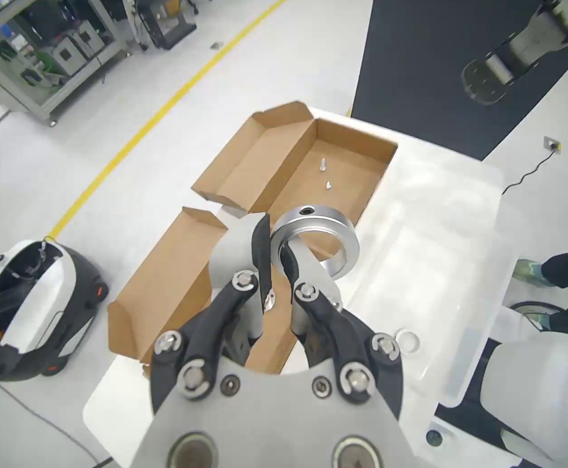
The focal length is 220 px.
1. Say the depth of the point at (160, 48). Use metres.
Roughly 2.214 metres from the viewpoint.
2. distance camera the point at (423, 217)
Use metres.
That's 0.501 metres.
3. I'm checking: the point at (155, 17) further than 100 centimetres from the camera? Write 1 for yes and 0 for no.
1
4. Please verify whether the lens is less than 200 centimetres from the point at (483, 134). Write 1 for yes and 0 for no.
1
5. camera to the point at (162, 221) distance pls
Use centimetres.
Close to 141.3 centimetres.
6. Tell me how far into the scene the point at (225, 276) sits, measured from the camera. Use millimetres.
94 millimetres.
